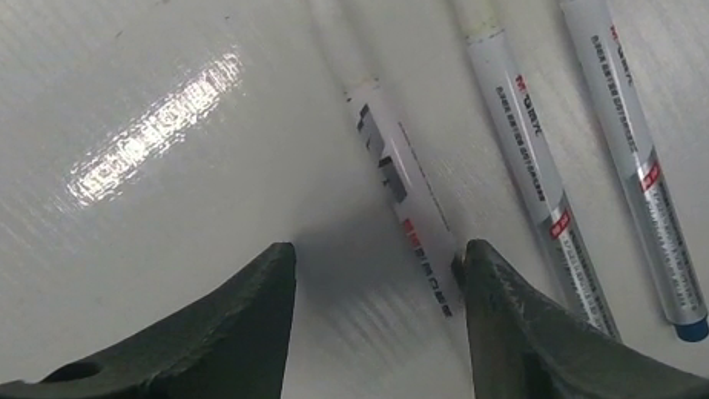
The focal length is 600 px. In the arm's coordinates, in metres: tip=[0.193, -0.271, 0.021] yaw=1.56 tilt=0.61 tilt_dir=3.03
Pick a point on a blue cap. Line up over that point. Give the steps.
Blue cap: pixel (689, 332)
Where the gripper would land: (379, 244)
Offset right in the image: about 0.084 m
Offset up in the image: about -0.025 m
Image right, in the arm's axes = (cos(yaw), sin(yaw)) = (cos(1.56), sin(1.56)) = (0.011, 1.000)
Image up, in the arm's axes = (-sin(yaw), cos(yaw)) = (-1.000, 0.011)
Move = offset right * image right + offset up * image up = 0.084 * (0.011, 1.000) + (-0.025) * (-1.000, 0.011) = (0.026, 0.084) m
Target = tip + move = (0.193, -0.271) + (0.026, 0.084) = (0.219, -0.187) m
Length of the move = sqrt(0.026^2 + 0.084^2) = 0.088 m
Lined up before moving (within 0.02 m)? 0.088 >= 0.02, so no
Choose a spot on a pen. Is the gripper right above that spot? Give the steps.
Pen: pixel (608, 74)
Where the gripper would land: (379, 244)
Offset right in the image: about 0.054 m
Offset up in the image: about 0.045 m
Image right, in the arm's axes = (cos(yaw), sin(yaw)) = (cos(1.56), sin(1.56)) = (0.011, 1.000)
Image up, in the arm's axes = (-sin(yaw), cos(yaw)) = (-1.000, 0.011)
Move = offset right * image right + offset up * image up = 0.054 * (0.011, 1.000) + 0.045 * (-1.000, 0.011) = (-0.044, 0.054) m
Target = tip + move = (0.193, -0.271) + (-0.044, 0.054) = (0.149, -0.217) m
Length of the move = sqrt((-0.044)^2 + 0.054^2) = 0.070 m
Lined up (within 0.02 m)? 0.070 >= 0.02, so no
